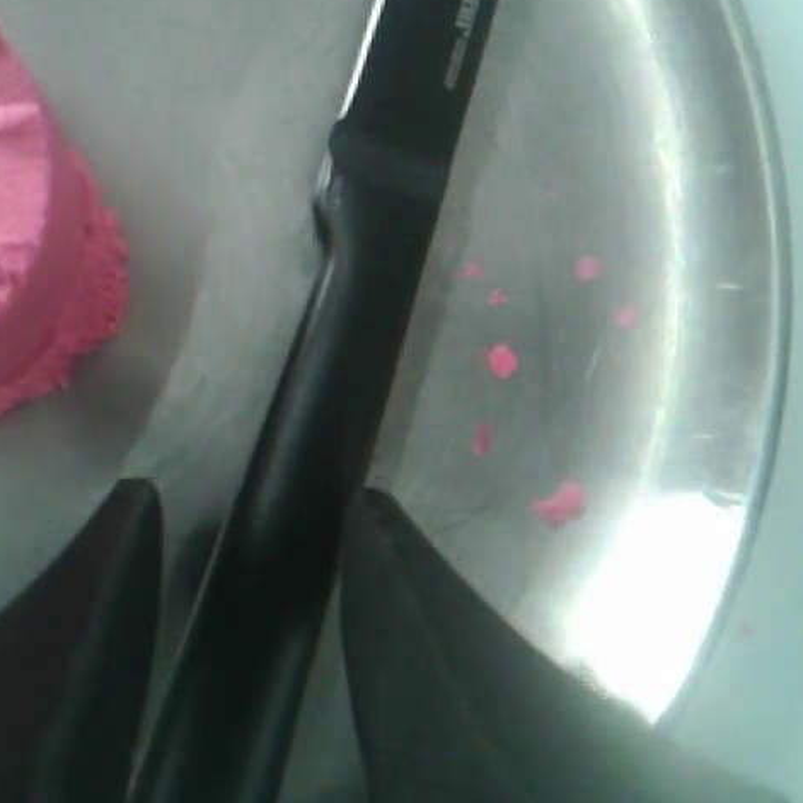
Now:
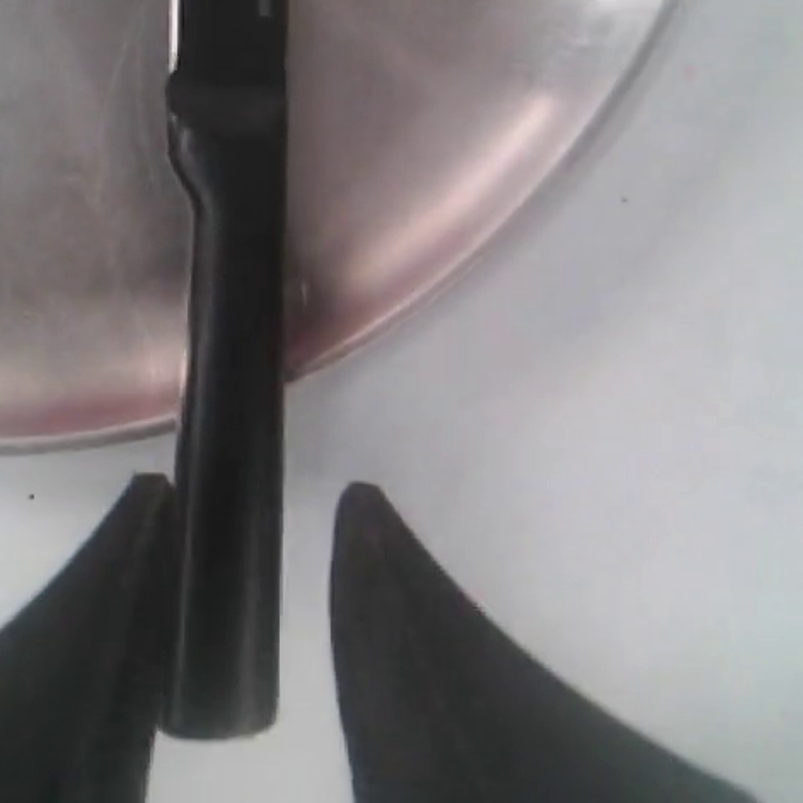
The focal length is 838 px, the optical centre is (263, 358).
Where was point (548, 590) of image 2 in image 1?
out of view
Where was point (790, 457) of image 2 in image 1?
out of view
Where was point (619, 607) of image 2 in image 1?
out of view
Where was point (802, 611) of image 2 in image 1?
out of view
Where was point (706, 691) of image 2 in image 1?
out of view
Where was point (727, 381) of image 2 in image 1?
out of view
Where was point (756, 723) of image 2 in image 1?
out of view
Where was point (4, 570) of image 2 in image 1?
out of view
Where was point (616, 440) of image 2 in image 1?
out of view
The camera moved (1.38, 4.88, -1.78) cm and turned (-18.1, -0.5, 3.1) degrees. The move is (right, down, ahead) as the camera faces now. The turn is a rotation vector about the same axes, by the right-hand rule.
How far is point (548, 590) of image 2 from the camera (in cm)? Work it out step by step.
Match in image 1: out of view, so can't triangulate
Depth: about 18.7 cm
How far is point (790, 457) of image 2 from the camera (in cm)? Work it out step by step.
Match in image 1: out of view, so can't triangulate
Depth: about 18.2 cm
